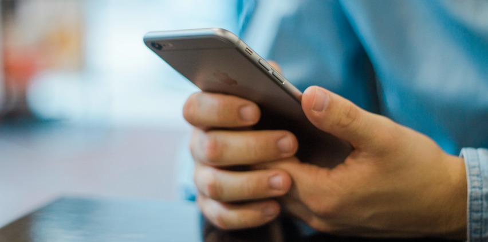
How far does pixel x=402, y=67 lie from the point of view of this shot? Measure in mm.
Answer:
458 mm
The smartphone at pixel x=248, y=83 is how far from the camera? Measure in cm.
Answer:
36.5 cm
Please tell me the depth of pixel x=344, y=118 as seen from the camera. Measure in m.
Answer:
0.357 m
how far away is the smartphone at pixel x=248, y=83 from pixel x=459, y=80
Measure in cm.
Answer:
15.5 cm
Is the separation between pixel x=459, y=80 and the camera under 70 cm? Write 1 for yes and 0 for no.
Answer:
1
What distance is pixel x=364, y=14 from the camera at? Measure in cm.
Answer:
46.5 cm
